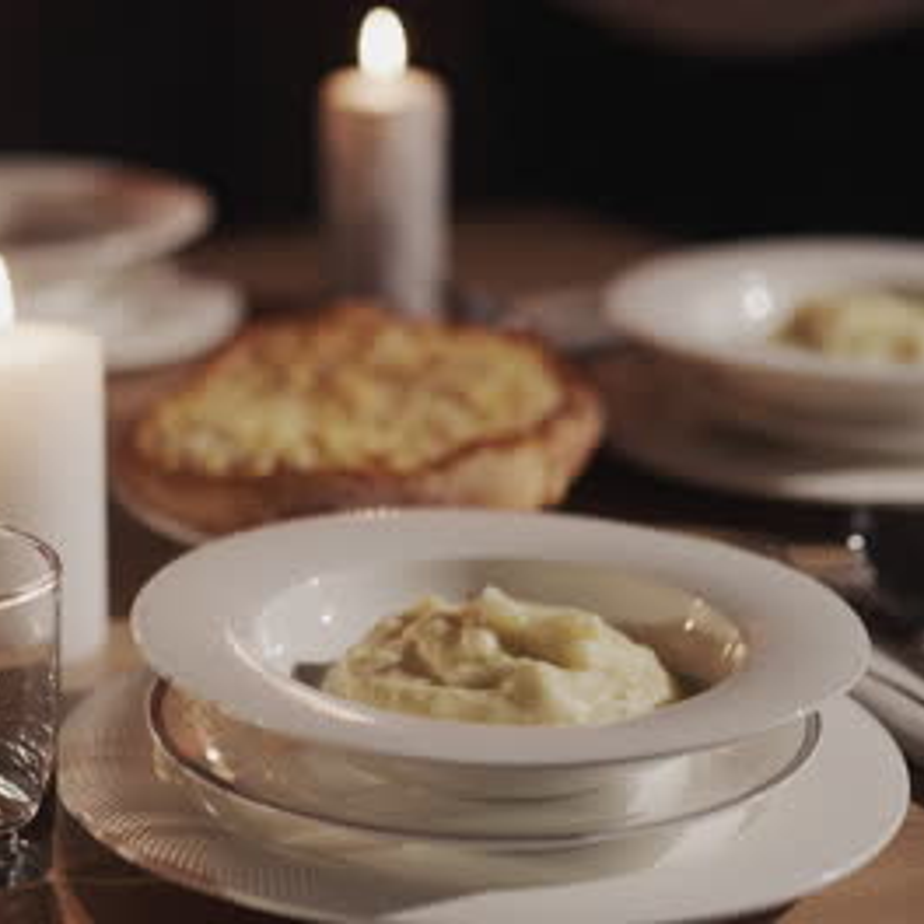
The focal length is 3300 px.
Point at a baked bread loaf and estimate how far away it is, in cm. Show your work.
Pixel: (362, 425)
Edge pixels: (120, 446), (600, 404)
Size in pixels = √((600 - 120)² + (446 - 404)²) = 482 px
Actual size ≈ 19.6 cm
Depth = focal length · actual size / size in pixels = 3300 · 19.6 / 482 = 134.2 cm
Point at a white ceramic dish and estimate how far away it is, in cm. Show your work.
Pixel: (449, 554)
Edge pixels: (134, 617), (862, 645)
Size in pixels = √((862 - 134)² + (645 - 617)²) = 729 px
Actual size ≈ 24.3 cm
Depth = focal length · actual size / size in pixels = 3300 · 24.3 / 729 = 110.0 cm
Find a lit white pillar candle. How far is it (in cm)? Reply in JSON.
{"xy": [26, 442], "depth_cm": 120.6}
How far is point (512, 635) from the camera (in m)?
1.064
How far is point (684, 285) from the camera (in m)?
1.515
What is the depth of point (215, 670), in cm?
103.1
